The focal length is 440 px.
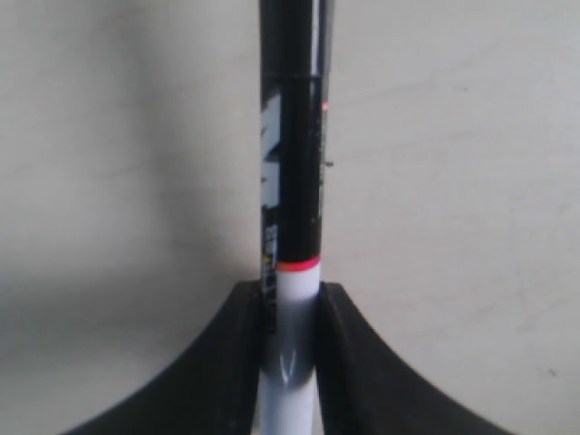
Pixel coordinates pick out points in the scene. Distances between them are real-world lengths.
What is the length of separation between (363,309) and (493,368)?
47 mm

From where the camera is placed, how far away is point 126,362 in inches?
5.38

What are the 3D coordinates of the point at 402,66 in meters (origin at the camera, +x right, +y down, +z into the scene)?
(0.030, -0.034, 0.117)

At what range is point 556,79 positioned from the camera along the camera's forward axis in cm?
12.0

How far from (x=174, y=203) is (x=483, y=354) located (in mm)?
105

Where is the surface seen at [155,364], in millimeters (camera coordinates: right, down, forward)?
(-41, 51, 137)

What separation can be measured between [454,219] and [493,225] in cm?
1.2

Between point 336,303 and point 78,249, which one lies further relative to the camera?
point 78,249

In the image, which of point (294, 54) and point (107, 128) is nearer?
point (294, 54)

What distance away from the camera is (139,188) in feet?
0.404

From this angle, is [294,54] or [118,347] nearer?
[294,54]

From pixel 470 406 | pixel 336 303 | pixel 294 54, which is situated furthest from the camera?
pixel 470 406

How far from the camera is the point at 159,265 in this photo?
0.423 feet

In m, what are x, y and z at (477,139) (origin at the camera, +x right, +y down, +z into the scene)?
(0.052, -0.016, 0.123)

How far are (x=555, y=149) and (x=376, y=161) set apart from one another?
4.9cm

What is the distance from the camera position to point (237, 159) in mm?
122

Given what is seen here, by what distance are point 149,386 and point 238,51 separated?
0.266 feet

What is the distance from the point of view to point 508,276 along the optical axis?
0.439 ft

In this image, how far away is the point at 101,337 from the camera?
5.28 inches

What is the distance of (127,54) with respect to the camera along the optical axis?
0.375ft

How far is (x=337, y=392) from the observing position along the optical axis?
81 millimetres

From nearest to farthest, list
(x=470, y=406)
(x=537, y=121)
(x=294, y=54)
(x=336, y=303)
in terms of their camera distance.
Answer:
(x=294, y=54) < (x=336, y=303) < (x=537, y=121) < (x=470, y=406)
